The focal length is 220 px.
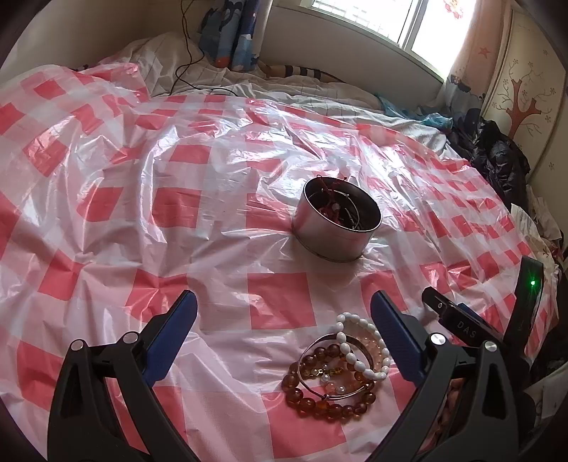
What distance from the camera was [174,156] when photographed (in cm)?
27.5

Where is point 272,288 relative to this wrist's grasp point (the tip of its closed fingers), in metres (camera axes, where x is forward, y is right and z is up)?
(0.064, -0.009, -0.016)

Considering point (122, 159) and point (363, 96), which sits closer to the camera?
point (122, 159)

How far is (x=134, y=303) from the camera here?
0.478 feet

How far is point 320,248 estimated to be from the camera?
0.23 m

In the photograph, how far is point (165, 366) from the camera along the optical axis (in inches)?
2.61

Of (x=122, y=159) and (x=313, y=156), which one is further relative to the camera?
(x=313, y=156)

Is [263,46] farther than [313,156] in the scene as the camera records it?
Yes

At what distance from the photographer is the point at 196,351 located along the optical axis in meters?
0.14

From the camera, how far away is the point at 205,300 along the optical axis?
17.1cm

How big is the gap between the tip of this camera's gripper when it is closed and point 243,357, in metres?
0.07

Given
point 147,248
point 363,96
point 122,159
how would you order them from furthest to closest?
point 363,96 → point 122,159 → point 147,248

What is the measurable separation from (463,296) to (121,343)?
390 millimetres

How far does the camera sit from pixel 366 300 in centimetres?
20.4

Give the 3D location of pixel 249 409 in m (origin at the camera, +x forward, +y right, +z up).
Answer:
(0.107, -0.021, -0.116)

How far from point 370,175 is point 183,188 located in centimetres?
33.6

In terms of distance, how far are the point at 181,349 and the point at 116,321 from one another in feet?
0.19

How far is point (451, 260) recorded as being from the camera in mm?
292

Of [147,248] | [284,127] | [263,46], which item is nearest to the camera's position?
[147,248]

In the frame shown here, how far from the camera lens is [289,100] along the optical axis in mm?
640

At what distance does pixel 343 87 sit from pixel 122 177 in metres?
1.02

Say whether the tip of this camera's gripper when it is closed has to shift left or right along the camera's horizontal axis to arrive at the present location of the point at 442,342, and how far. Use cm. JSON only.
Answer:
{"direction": "right", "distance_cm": 6.0}

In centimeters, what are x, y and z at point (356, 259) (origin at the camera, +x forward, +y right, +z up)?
(24.1, 8.6, -3.3)

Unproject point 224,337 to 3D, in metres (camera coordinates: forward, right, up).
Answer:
(0.153, -0.045, -0.083)

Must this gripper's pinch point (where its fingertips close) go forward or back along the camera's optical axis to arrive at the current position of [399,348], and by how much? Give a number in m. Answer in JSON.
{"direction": "back", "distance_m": 0.057}

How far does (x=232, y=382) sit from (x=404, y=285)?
21.1 centimetres

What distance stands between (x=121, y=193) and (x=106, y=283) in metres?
0.12
